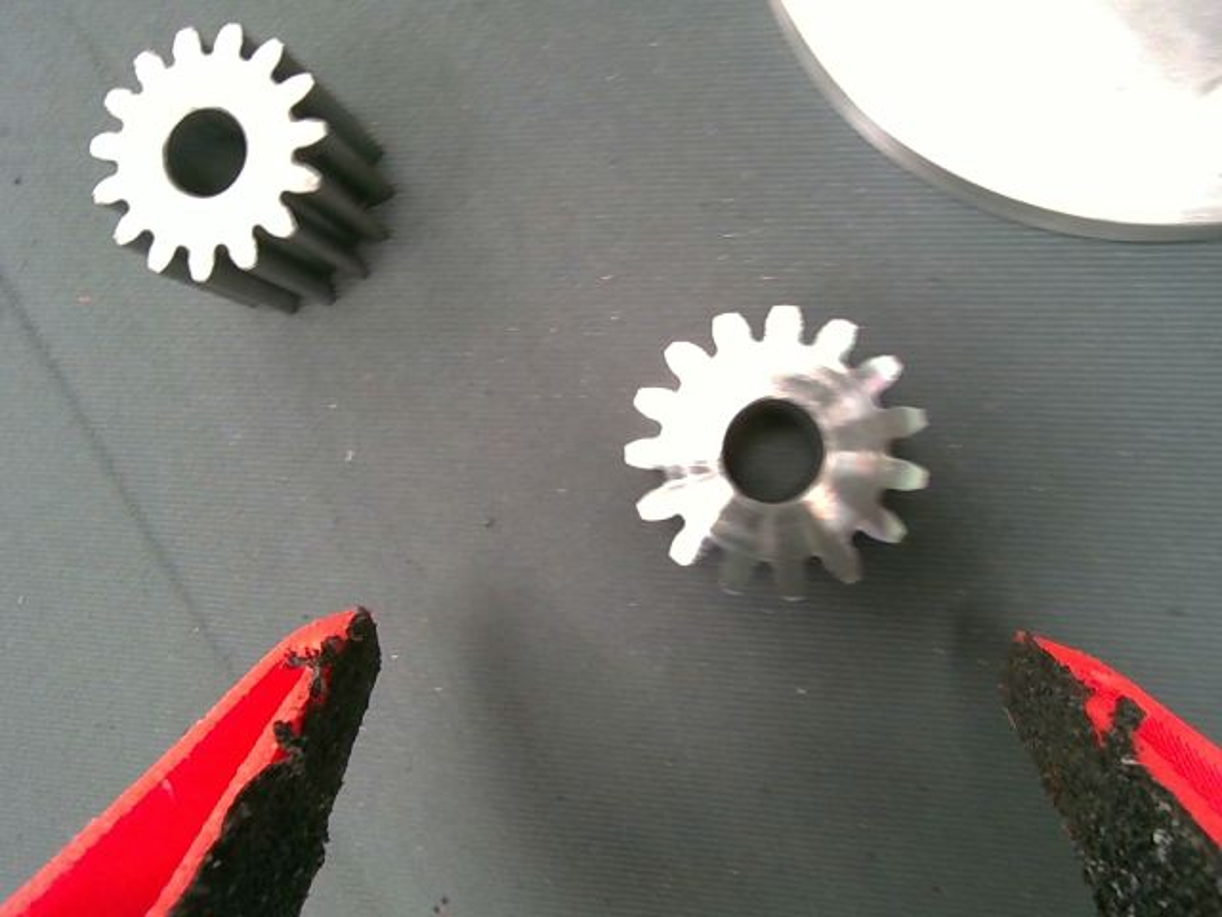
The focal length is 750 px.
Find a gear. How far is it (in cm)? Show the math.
Location: (808, 377)
Opposite edges: (776, 306), (776, 581)
Apparent span = 581 - 306 = 275 px
Physical span: about 3.8 cm
Distance = focal length * physical span / apparent span = 750 * 3.8 / 275 = 10.4 cm
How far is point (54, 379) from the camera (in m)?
0.147
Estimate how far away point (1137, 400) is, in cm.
12.0
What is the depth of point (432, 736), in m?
0.134
